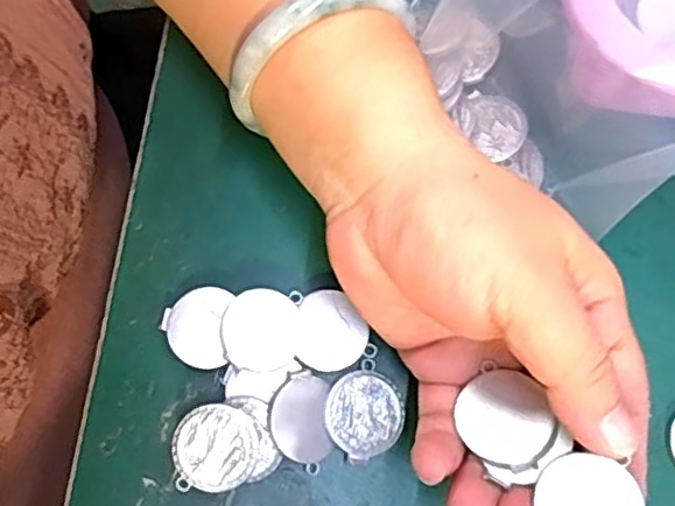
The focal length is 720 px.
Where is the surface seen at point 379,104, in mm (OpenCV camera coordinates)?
(12, -44, 215)

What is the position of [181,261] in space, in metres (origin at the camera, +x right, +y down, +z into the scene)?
(-0.059, 0.003, 0.267)

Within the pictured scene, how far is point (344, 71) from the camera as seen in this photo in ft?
0.717

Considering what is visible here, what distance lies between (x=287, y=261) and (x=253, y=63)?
0.078 meters

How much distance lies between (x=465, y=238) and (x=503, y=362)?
5.9 cm

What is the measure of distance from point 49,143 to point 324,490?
0.150 meters

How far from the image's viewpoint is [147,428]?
0.829ft

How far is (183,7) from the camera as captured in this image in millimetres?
257

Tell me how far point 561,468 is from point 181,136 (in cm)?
17.9

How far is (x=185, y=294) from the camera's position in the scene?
26.2 centimetres

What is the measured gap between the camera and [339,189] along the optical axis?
225 mm

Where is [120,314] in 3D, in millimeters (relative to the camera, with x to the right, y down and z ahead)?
(-80, 23, 261)

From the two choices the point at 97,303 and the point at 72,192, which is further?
the point at 97,303

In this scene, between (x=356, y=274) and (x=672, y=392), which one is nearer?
(x=356, y=274)

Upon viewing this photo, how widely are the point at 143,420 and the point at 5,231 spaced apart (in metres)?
0.091

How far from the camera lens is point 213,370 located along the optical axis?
25.7cm

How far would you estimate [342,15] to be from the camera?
222 millimetres

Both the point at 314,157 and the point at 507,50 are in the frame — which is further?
the point at 507,50

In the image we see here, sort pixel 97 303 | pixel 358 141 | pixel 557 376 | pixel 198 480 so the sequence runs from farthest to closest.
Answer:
1. pixel 97 303
2. pixel 198 480
3. pixel 358 141
4. pixel 557 376

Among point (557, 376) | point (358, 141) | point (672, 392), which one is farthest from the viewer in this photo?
point (672, 392)

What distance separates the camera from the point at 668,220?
288 mm

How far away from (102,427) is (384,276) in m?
0.117

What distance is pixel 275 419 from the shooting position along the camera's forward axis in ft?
0.808
